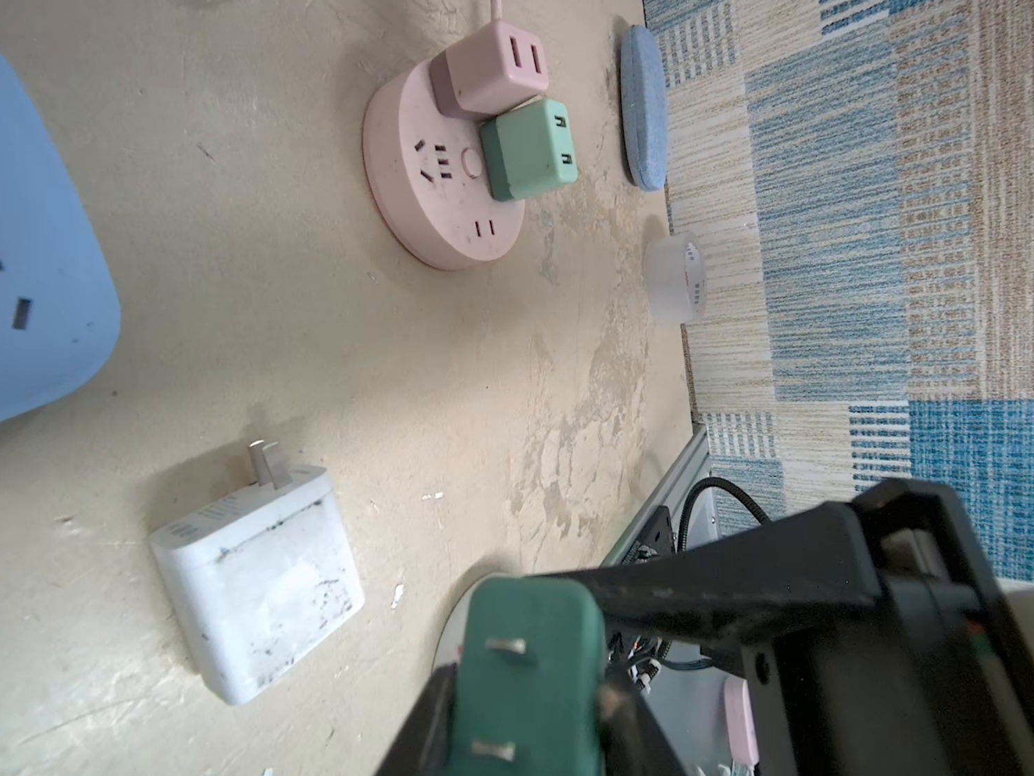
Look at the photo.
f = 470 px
Plotting raw top-origin pixel (x, y) centers on a standard y-up chart, which point sits nearer the chart's bottom, the white charger seen at (255,559) or the pink round power strip?
=> The pink round power strip.
Would a camera move just long enough to touch the white charger seen at (255,559) be too short to touch the small green charger seen at (528,136)?
=> Yes.
Turn the image upside down: which of the small green charger seen at (528,136) or the white charger seen at (255,559) would now appear lower?
=> The small green charger.
Is this statement false or true: the white charger seen at (255,559) is not to the left of the small green charger seen at (528,136)?
=> False.
A crop window is centered on the pink round power strip. To re-center it on the white charger seen at (255,559), which way should it slide, left or right?
=> Left.
